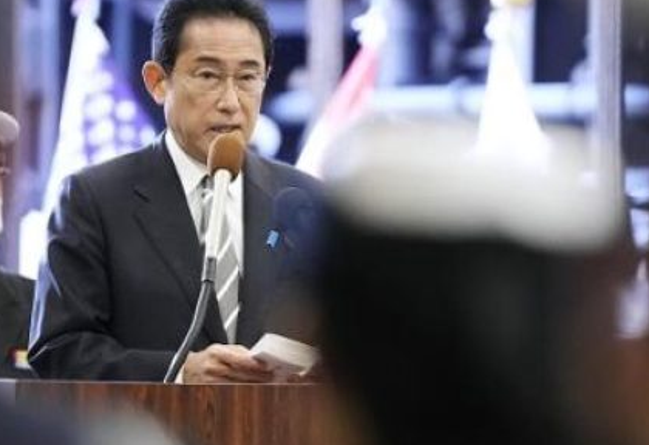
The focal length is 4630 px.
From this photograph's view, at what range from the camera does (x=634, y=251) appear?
81.2 inches

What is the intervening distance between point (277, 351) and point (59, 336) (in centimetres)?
119

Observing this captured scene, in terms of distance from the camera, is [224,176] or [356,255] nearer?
[356,255]

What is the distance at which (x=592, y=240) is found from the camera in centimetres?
202

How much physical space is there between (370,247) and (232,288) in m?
5.43

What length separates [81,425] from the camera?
2.14m

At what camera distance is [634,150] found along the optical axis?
75.4 inches

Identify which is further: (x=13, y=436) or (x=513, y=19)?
(x=513, y=19)

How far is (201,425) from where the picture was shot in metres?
5.85

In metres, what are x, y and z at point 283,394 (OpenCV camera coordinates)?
(-0.05, 0.22, 5.89)

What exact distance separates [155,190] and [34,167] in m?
12.7

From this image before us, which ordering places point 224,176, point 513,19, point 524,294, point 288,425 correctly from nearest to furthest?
1. point 524,294
2. point 288,425
3. point 224,176
4. point 513,19

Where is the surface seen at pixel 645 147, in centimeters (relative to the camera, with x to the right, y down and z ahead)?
(13, -3, 184)

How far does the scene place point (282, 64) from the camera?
72.8ft

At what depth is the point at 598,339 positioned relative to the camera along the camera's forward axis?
6.66 feet

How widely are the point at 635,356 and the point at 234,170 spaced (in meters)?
5.55

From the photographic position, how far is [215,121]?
8014mm

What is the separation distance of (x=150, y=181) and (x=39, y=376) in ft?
1.76

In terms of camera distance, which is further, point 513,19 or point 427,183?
point 513,19

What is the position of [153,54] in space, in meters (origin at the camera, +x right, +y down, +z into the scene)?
(-0.31, -0.31, 8.47)

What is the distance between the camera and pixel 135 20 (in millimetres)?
21257

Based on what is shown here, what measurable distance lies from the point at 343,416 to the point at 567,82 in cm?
1838

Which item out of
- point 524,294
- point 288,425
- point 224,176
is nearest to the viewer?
point 524,294
